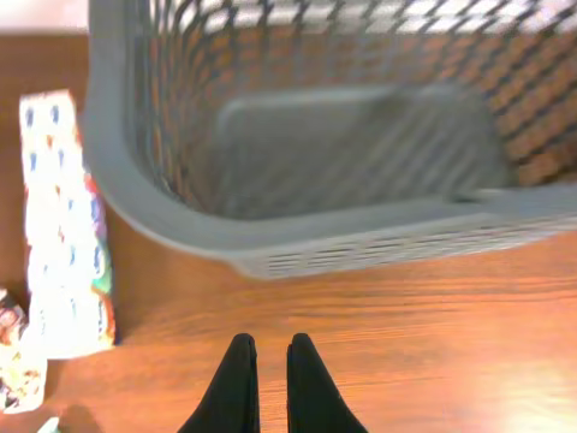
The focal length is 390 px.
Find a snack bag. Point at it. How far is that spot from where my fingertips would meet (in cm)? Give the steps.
Where the fingertips would meet: at (285, 355), depth ≈ 9.5 cm
Snack bag: at (65, 227), depth ≈ 37.0 cm
Forward = object depth - fingertip depth = 37.0 - 9.5 = 27.5 cm
Right of the fingertips ≈ -21.2 cm
Down from the fingertips ≈ -2.4 cm
Straight-line distance = √(forward² + right² + down²) = √(27.5² + (-21.2)² + (-2.4)²) = 34.8 cm
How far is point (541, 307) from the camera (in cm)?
44.6
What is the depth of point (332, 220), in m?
0.165
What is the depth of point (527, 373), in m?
0.417
